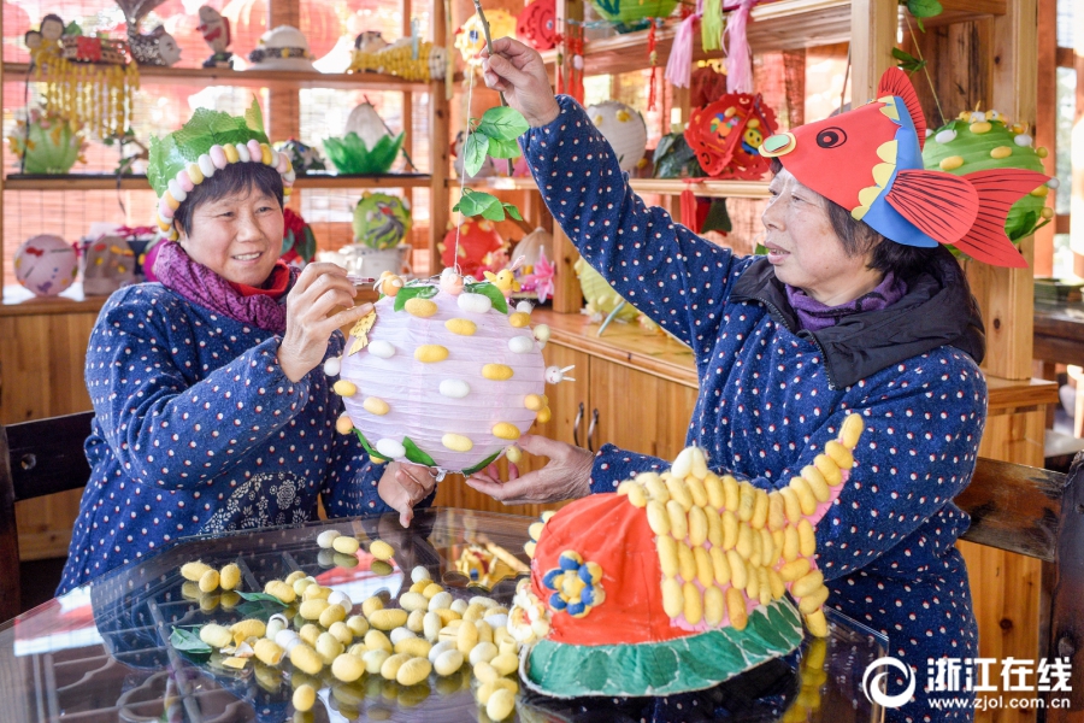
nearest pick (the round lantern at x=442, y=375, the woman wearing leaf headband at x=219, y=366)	round lantern
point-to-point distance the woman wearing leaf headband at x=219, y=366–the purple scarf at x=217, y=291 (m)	0.11
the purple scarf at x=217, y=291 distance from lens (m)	2.37
